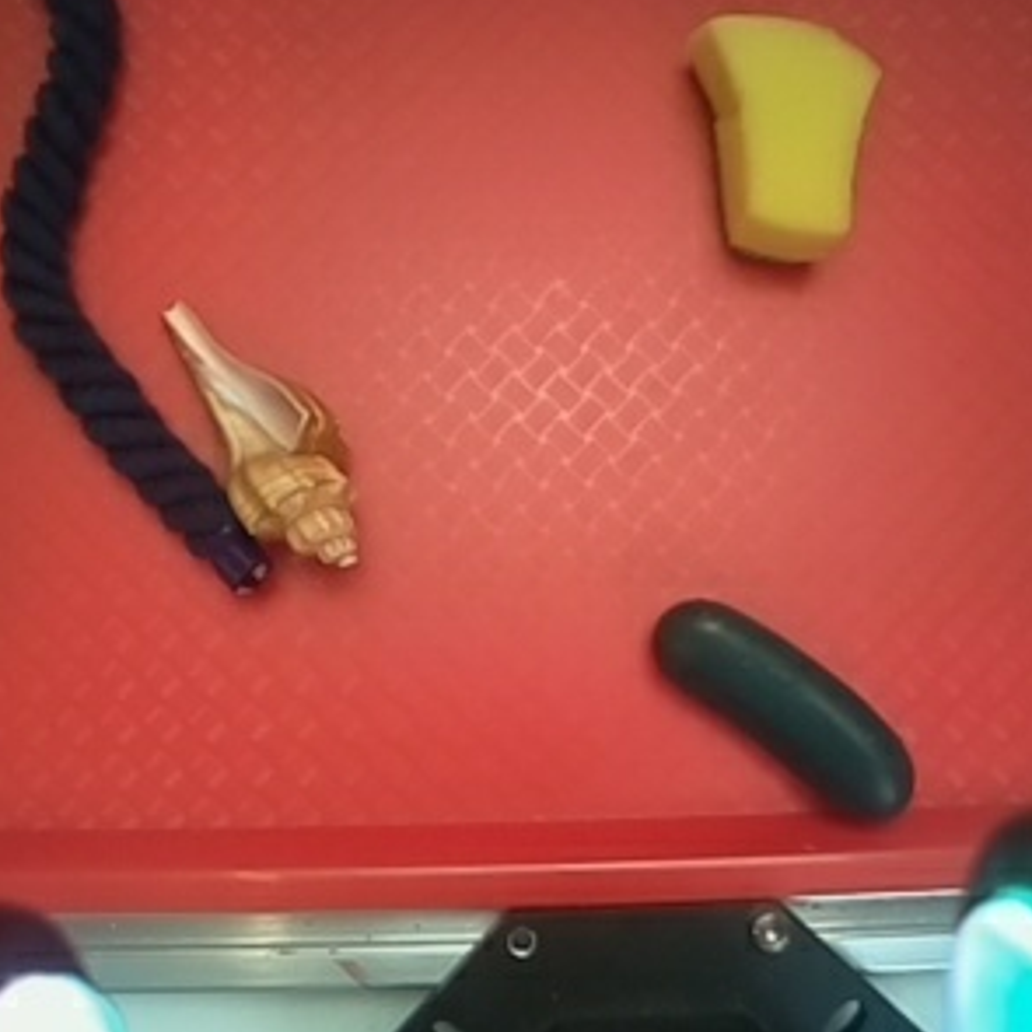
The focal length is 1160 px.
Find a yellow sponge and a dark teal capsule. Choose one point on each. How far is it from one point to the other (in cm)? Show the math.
Yellow sponge: at (785, 141), depth ≈ 27.6 cm
Dark teal capsule: at (785, 708), depth ≈ 27.1 cm
Difference across the image ≈ 13.6 cm
Depth difference = 27.6 - 27.1 = 0.5 cm
Straight-line distance = sqrt(difference across the image^2 + depth difference^2) = sqrt(13.6^2 + 0.5^2) = 13.6 cm
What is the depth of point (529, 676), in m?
0.286
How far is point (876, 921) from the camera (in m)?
0.279
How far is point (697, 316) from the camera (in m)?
0.296
